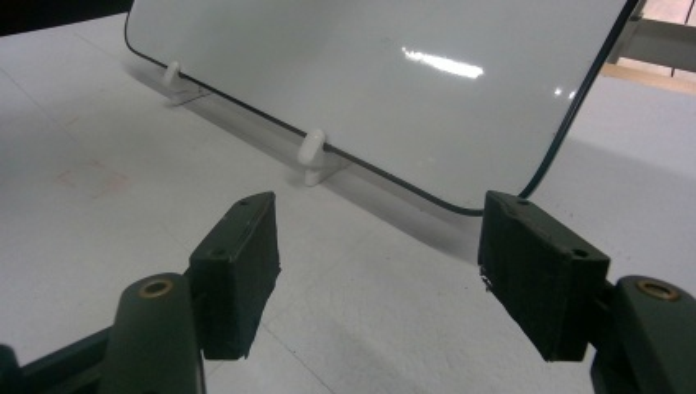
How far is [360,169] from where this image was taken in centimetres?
24.5

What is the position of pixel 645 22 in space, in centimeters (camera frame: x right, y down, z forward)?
(104.7, -61.2, 124.5)

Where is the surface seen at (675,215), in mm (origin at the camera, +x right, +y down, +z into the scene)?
(196, 12, 211)

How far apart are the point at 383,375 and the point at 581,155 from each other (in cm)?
21.8

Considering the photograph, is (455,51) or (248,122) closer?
(455,51)

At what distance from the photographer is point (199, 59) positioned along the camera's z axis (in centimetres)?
28.5

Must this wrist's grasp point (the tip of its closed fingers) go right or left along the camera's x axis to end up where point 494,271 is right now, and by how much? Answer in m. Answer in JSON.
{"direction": "right", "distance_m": 0.030}

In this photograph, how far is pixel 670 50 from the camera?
48.54 inches

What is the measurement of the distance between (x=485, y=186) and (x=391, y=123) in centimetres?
6.0

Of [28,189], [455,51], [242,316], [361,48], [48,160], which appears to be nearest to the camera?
[242,316]

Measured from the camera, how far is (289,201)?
22.3cm

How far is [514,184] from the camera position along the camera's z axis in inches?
6.51

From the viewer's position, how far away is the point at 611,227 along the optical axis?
0.205 m

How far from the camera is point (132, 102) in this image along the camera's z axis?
12.51 inches

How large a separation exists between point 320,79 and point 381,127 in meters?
0.054

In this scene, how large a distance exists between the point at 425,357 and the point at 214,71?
0.247 metres

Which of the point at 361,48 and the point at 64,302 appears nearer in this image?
the point at 64,302

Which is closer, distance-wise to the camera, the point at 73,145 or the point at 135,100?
the point at 73,145

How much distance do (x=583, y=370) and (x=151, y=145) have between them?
0.967 ft

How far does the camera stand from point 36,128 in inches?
11.22

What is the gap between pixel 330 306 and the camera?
169mm

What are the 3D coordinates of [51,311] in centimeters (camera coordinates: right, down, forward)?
(-13.9, 5.4, 16.7)

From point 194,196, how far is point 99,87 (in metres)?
0.209

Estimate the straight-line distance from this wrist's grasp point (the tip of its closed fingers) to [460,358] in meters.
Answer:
0.082

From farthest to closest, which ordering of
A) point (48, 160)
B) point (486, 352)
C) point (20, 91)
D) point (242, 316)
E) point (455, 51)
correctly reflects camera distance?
point (20, 91) → point (48, 160) → point (455, 51) → point (486, 352) → point (242, 316)

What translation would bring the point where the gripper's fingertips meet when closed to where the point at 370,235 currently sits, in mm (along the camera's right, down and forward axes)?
(4, 15, 89)

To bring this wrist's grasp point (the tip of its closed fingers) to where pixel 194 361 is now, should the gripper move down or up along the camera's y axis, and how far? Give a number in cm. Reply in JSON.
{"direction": "down", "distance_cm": 1.7}
